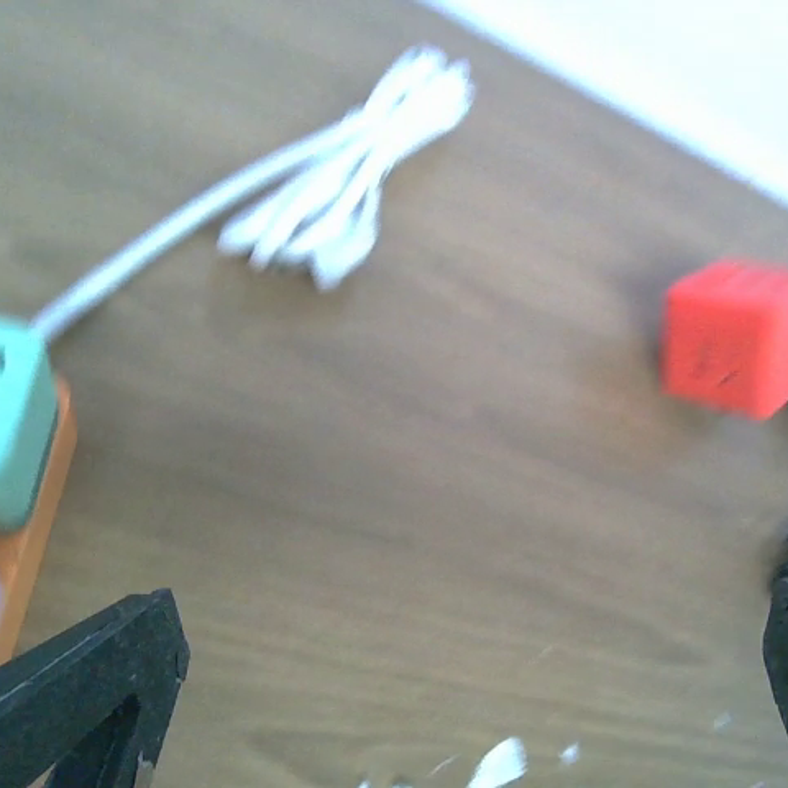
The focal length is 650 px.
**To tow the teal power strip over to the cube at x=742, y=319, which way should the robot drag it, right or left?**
Right.

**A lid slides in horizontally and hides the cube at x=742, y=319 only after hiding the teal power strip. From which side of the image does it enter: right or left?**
Left.

